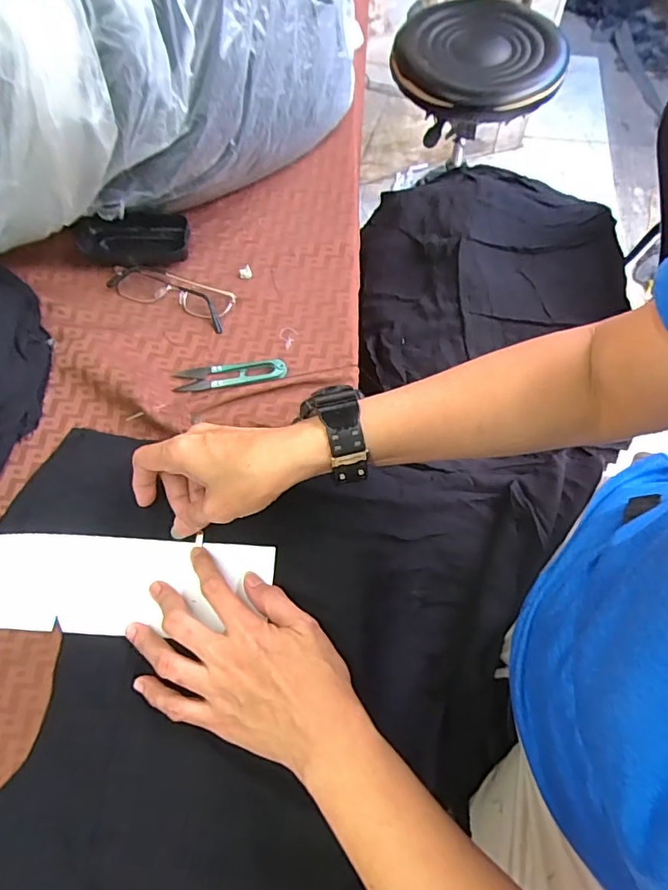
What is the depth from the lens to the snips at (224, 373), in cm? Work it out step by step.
Opposite edges: (175, 387), (288, 371)
Real size across the view ≈ 10.4 cm
Apparent size = √((288 − 175)² + (387 − 371)²) = 114 px
Focal length ≈ 490 px
Depth = focal length × real size ÷ apparent size = 490 × 10.4 ÷ 114 = 44.7 cm
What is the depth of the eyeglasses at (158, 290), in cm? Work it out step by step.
Opposite edges: (113, 272), (228, 314)
Real size across the view ≈ 12.1 cm
Apparent size = √((228 − 113)² + (314 − 272)²) = 122 px
Depth = focal length × real size ÷ apparent size = 490 × 12.1 ÷ 122 = 48.6 cm
